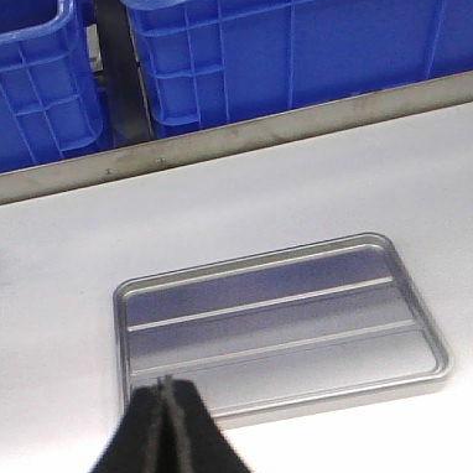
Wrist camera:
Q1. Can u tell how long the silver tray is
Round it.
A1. I'd say 23 cm.

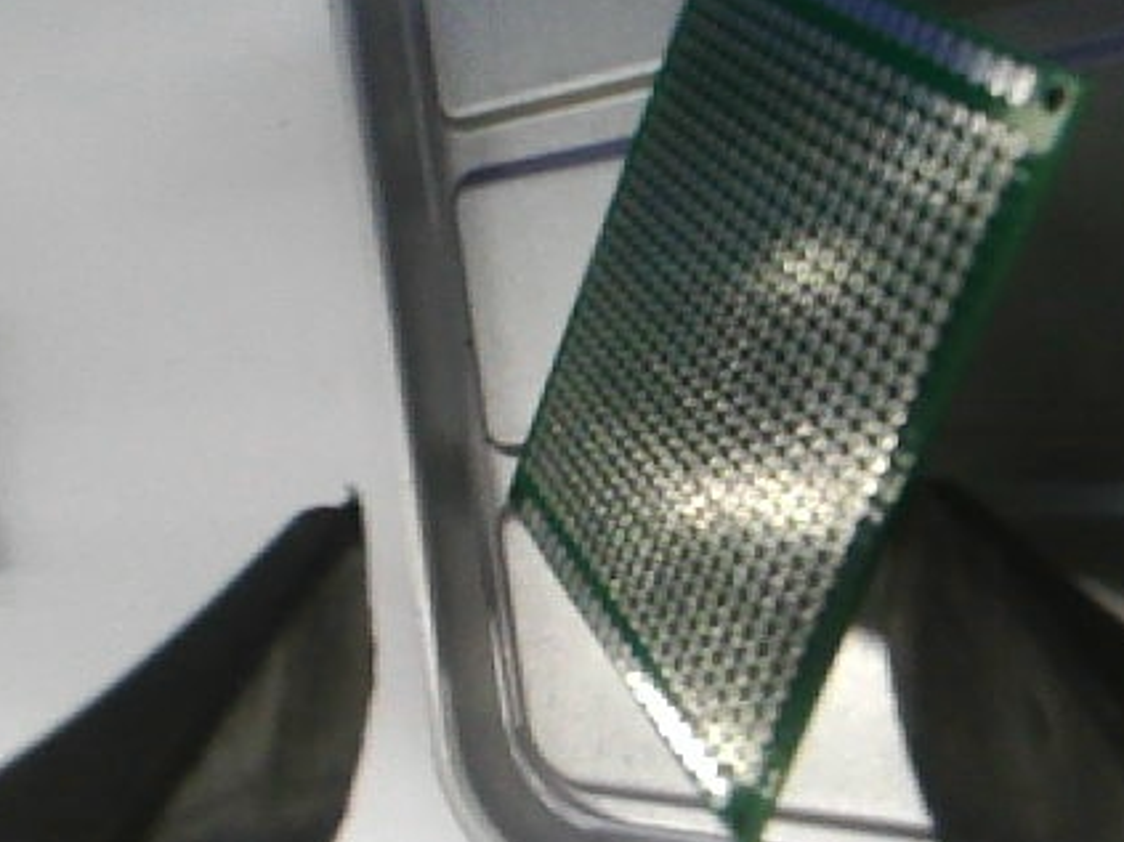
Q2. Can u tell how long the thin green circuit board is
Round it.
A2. I'd say 7 cm.

